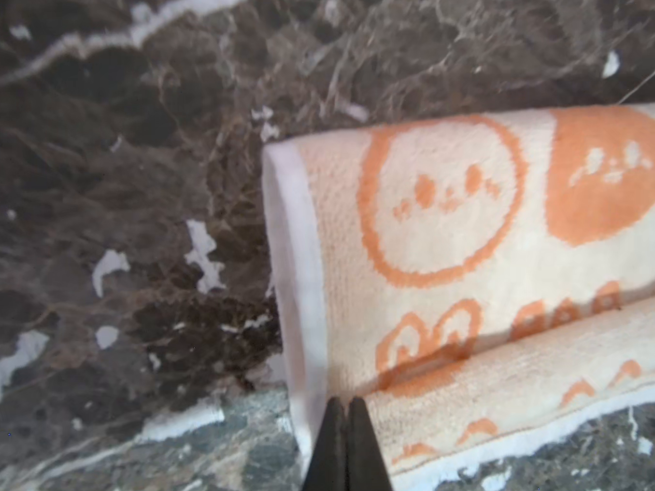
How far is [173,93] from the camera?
3.42 inches

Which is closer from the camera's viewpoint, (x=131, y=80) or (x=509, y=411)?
(x=131, y=80)

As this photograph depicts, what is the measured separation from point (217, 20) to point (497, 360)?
126 mm

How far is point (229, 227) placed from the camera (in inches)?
3.84

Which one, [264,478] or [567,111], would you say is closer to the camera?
[567,111]

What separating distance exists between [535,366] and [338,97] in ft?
0.342

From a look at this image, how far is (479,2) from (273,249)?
0.098m

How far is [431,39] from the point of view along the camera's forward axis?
9.7cm

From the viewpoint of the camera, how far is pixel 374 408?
0.097 m

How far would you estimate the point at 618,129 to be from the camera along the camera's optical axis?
97mm

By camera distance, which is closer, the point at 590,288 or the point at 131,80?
the point at 131,80

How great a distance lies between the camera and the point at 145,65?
0.276 feet

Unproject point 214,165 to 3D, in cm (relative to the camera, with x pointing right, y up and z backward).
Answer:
(-3.2, 2.1, -9.3)

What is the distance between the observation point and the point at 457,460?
0.139 meters

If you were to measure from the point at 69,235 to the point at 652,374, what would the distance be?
0.690 feet

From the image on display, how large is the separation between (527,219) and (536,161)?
16mm

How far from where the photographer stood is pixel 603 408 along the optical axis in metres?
0.151

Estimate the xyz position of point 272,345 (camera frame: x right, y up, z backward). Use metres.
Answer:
(-0.018, -0.030, -0.109)

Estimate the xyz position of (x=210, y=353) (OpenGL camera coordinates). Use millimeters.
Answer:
(-36, -31, -105)

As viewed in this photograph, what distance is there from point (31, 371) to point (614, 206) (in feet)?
0.600

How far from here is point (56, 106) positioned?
3.24 inches
